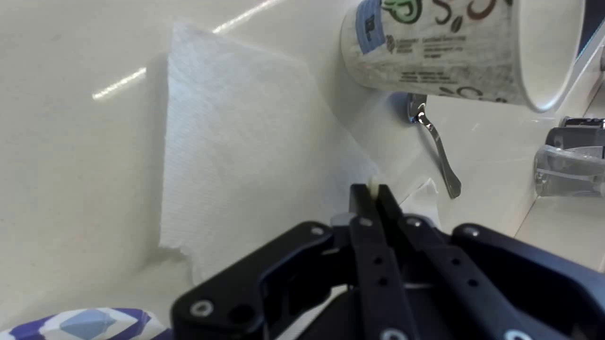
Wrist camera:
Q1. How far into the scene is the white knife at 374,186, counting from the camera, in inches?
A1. 6 in.

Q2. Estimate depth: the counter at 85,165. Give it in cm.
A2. 15 cm.

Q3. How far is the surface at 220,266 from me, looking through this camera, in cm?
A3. 20 cm.

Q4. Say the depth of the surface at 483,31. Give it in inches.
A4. 6 in.

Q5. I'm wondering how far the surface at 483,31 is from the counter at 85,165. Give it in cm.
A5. 18 cm.

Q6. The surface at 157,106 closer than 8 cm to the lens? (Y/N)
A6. N.

